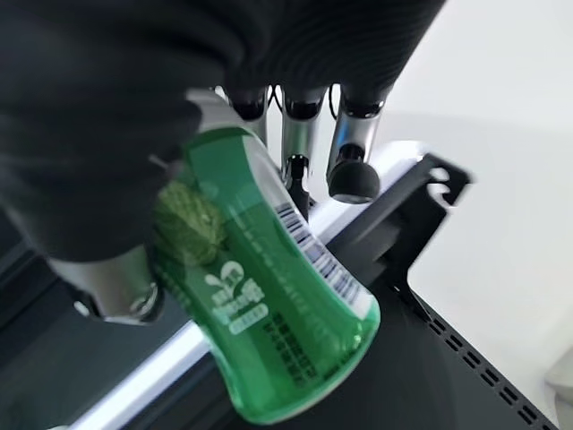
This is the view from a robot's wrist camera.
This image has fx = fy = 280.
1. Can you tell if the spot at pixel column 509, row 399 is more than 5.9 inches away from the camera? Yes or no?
yes
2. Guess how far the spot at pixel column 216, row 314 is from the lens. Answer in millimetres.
81 millimetres
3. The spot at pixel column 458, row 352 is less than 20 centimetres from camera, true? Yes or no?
no
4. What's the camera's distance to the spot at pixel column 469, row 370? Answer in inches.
12.1 inches
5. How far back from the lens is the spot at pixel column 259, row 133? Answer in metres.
0.132 metres
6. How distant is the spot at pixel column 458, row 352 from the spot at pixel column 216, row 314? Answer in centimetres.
34.5 centimetres
